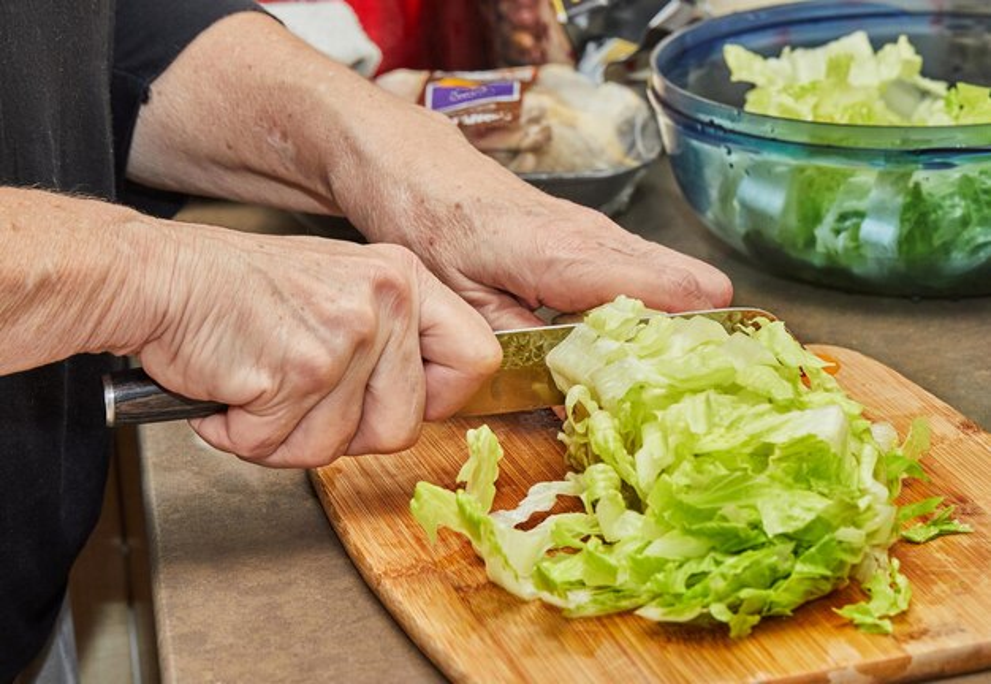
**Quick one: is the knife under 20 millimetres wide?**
No.

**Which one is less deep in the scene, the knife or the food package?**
The knife.

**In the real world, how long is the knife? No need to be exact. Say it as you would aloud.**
Three hundred eleven millimetres.

